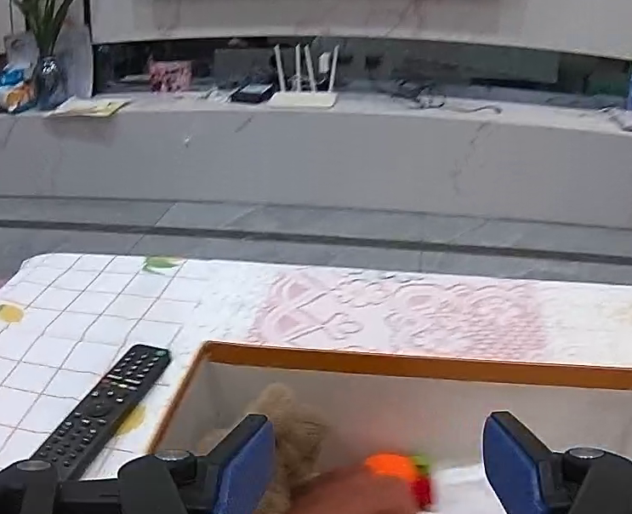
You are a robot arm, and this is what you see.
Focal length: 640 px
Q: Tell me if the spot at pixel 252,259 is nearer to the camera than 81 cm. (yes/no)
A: no
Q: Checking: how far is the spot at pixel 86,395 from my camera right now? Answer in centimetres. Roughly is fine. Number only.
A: 51
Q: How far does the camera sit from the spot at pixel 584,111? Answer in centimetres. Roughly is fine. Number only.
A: 184
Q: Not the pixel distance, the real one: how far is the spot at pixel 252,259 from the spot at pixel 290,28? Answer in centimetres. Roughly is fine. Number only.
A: 80
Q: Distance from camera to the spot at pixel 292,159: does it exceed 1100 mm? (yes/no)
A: yes
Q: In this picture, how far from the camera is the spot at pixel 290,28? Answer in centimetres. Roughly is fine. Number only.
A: 196
